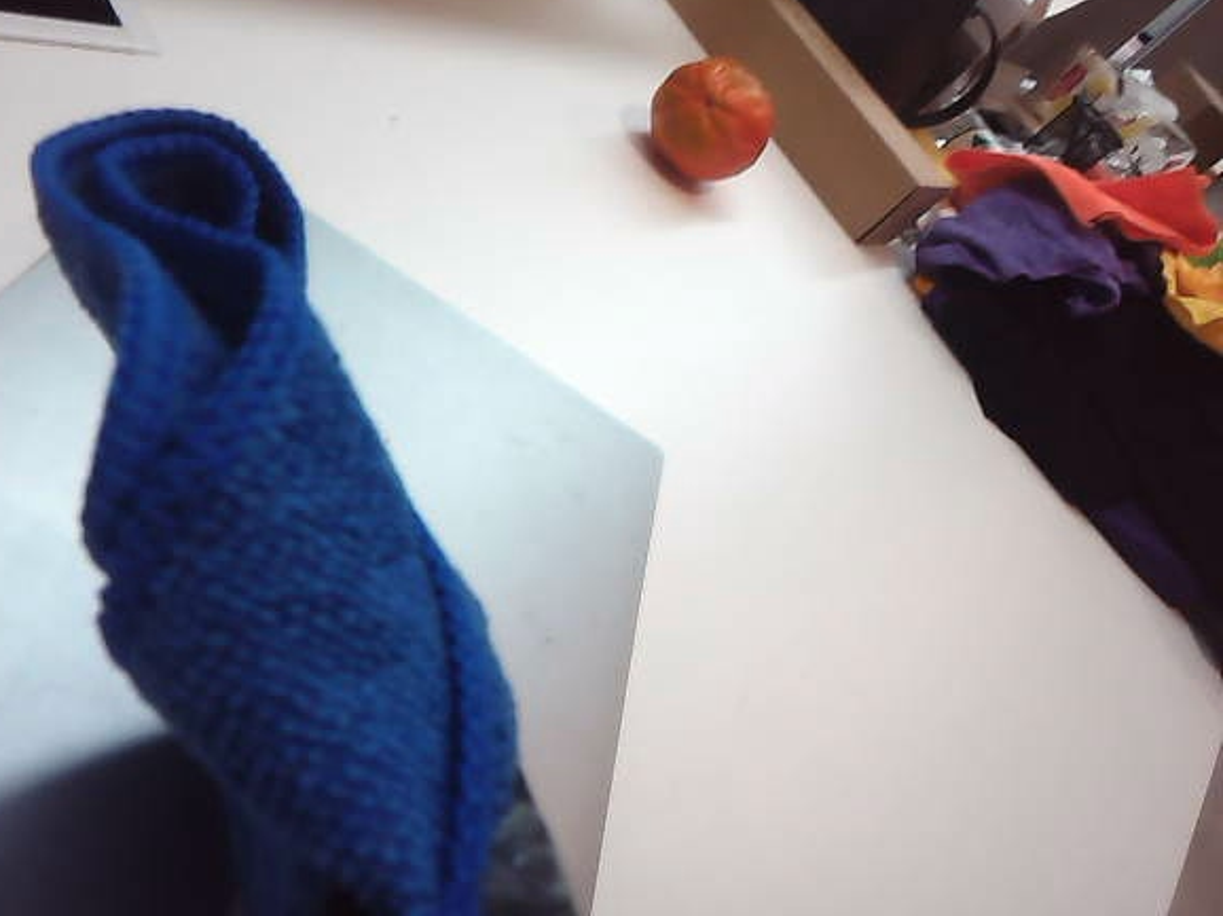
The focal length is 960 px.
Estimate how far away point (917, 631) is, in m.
0.49
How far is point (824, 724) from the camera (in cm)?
40.3
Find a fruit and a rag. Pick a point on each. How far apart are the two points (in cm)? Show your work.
Fruit: at (714, 117), depth ≈ 59.8 cm
Rag: at (261, 536), depth ≈ 9.7 cm
Gap across the image ≈ 23.1 cm
Depth gap = 59.8 - 9.7 = 50.1 cm
Total distance = √(gap across the image² + depth gap²) = √(23.1² + 50.1²) = 55.2 cm
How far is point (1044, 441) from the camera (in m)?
0.70
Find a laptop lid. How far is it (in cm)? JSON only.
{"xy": [546, 470], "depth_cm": 36.8}
